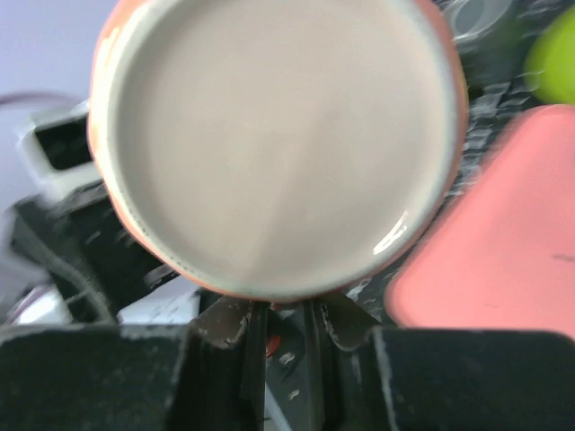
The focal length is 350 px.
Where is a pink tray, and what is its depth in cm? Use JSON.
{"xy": [494, 265], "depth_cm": 38.5}
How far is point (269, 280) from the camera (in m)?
0.08
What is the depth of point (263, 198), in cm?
7.6
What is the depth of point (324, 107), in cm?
6.8
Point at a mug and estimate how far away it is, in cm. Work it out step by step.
Pixel: (276, 141)
Edges: (92, 151), (460, 151)
Span in pixels = 460 − 92 = 368 px
Actual span ≈ 7.8 cm
Depth = focal length × actual span ÷ span in pixels = 350 × 7.8 ÷ 368 = 7.4 cm
